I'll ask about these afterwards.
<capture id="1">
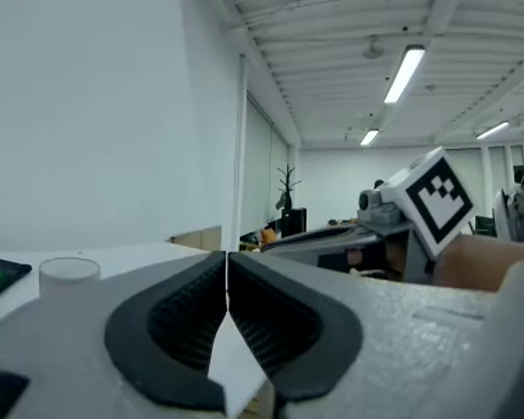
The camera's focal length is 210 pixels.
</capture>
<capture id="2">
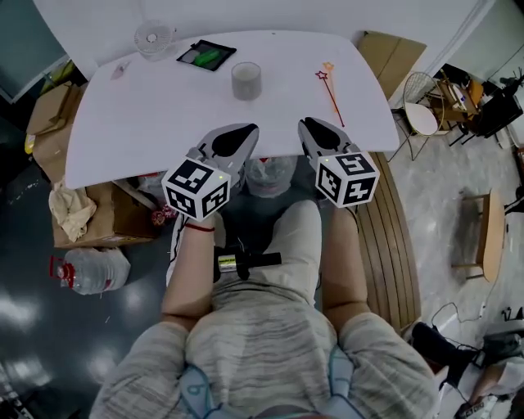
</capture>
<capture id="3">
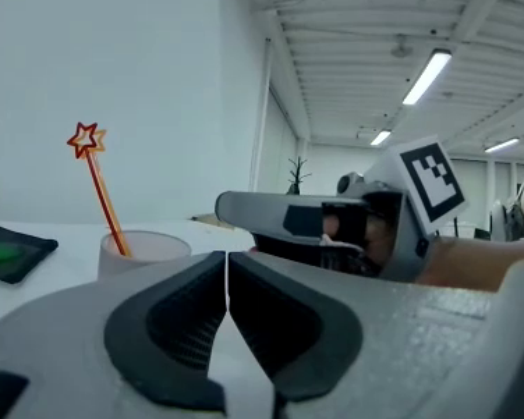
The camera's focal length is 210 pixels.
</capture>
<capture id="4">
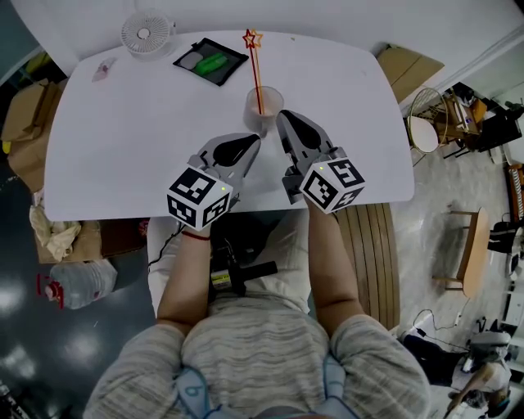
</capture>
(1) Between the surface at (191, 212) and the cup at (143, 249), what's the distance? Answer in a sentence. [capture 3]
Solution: A string stretched from the surface at (191, 212) to the cup at (143, 249) would measure 0.92 m.
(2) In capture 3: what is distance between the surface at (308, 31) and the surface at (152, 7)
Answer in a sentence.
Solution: The distance separating the surface at (308, 31) and the surface at (152, 7) is roughly 2.03 m.
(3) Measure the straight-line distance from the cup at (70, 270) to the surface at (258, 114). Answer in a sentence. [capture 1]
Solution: The 3D distance between the cup at (70, 270) and the surface at (258, 114) comes to 3.21 m.
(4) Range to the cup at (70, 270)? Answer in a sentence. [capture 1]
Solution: In camera coordinates, the cup at (70, 270) has a depth of 0.21 m.
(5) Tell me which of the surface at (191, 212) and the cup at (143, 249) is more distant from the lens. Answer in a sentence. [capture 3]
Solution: From the camera's viewpoint, the farther of the surface at (191, 212) and the cup at (143, 249) is the surface at (191, 212).
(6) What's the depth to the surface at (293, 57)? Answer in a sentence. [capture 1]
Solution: The depth of the surface at (293, 57) is 2.18 m.
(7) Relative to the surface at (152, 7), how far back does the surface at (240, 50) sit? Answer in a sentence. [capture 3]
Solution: Measured from the camera, the surface at (240, 50) sits behind the surface at (152, 7) by 0.76 m.
